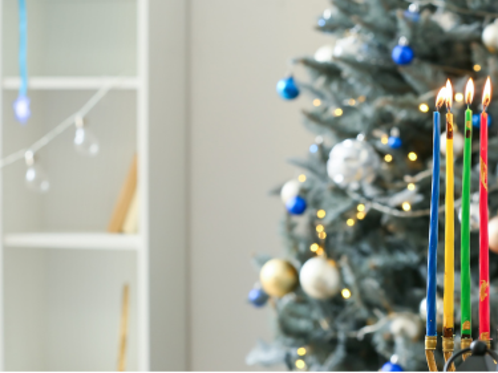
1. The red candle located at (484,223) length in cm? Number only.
12.8
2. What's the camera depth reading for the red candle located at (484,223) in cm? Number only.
41.1
